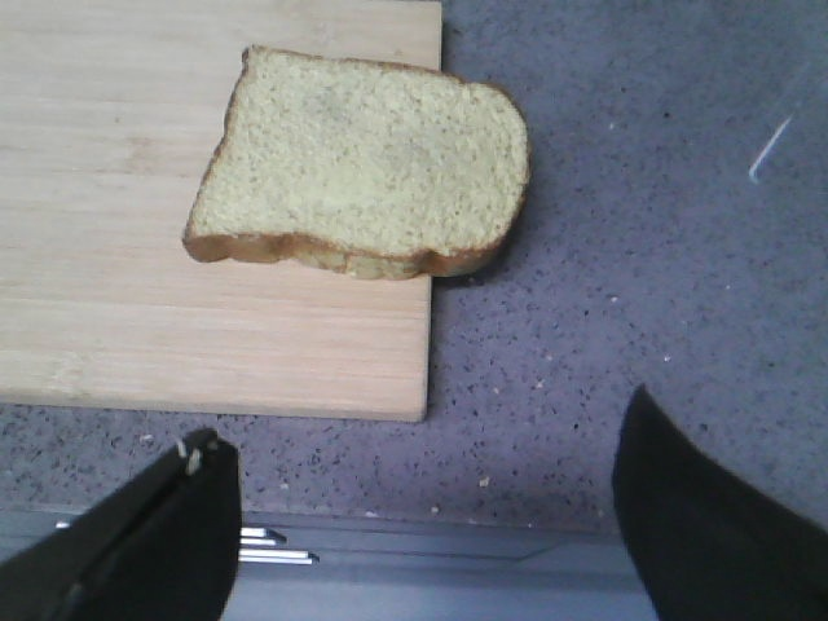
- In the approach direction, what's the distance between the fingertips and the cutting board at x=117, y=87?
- 9.6 inches forward.
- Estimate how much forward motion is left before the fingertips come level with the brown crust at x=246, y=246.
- 6.4 inches.
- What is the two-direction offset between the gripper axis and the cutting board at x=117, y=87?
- Correction is 6.0 inches left and 2.2 inches up.
